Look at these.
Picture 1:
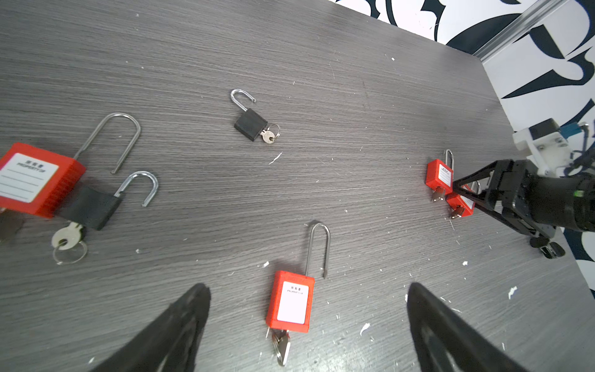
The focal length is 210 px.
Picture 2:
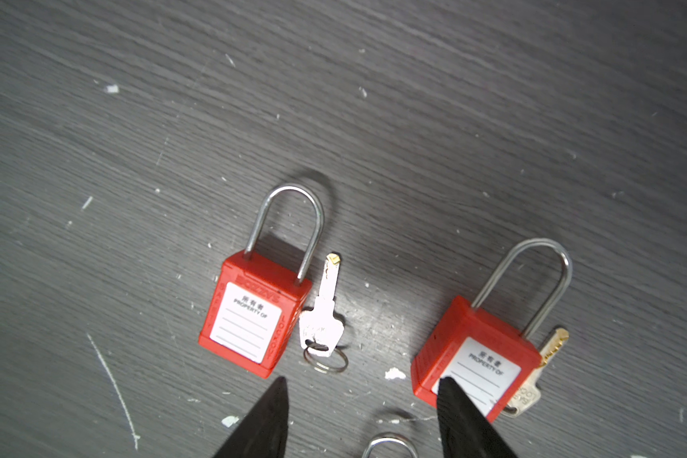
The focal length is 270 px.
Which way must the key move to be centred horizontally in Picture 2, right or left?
left
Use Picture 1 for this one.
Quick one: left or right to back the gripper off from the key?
right
